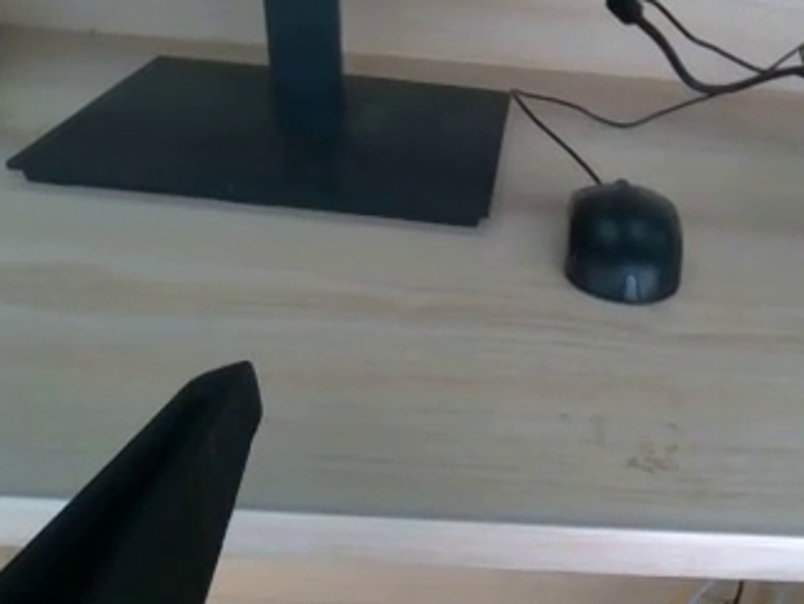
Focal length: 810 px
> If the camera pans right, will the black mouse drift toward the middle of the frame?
yes
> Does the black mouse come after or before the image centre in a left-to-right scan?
after
